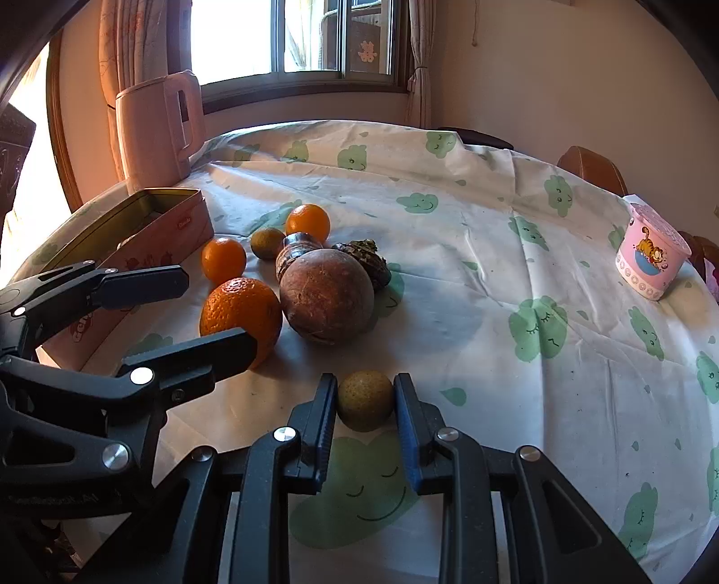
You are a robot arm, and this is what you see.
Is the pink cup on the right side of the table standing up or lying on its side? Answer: Standing upright
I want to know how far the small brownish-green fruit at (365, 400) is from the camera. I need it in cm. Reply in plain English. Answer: The small brownish-green fruit at (365, 400) sits 10.3 cm from the camera.
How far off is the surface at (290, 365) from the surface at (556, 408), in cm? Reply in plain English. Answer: The direct distance between the surface at (556, 408) and the surface at (290, 365) works out to 14.9 cm.
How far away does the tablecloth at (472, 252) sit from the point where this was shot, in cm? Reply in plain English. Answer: The estimated depth of the tablecloth at (472, 252) from the camera is 21.4 cm.
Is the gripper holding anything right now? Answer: Yes, it is holding a small, round, brownish-yellow fruit between its two black fingers.
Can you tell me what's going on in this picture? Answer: A black robotic gripper works over a table with a white and green patterned cloth, where fruits sit near a pink box, a pink pitcher and a pink cup, with a window in the background.
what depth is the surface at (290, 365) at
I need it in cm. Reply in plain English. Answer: The distance from the camera to the surface at (290, 365) is 13.9 cm.
